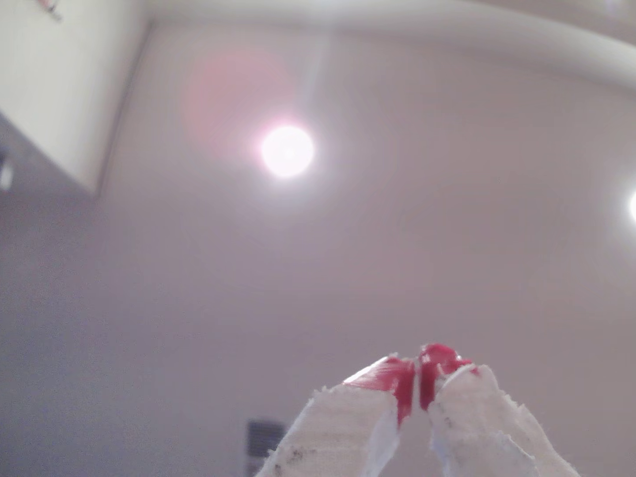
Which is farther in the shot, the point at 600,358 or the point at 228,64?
the point at 228,64

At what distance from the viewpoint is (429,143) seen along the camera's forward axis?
3.378ft

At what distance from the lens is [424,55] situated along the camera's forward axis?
1058mm

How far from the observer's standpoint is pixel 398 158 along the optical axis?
102.8 centimetres

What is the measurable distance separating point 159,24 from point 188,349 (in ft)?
2.324

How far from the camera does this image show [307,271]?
100.5cm

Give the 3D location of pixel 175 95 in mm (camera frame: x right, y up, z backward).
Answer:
(-304, 298, -1065)

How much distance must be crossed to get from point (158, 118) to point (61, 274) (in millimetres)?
388

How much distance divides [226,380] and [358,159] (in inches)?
19.15

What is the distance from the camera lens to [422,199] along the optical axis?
101.5 centimetres

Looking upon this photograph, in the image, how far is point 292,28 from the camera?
42.39 inches

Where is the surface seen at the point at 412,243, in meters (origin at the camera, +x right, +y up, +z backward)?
(0.174, -0.009, -1.004)

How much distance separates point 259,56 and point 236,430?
0.747m

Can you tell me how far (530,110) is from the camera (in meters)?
1.031

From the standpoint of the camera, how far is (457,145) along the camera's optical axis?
3.368ft

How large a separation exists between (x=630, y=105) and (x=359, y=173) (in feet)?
2.113

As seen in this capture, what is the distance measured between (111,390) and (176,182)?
1.449 ft

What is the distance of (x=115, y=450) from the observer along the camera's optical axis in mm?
968

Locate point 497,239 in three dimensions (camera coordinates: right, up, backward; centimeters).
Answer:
(34.0, -0.1, -99.8)
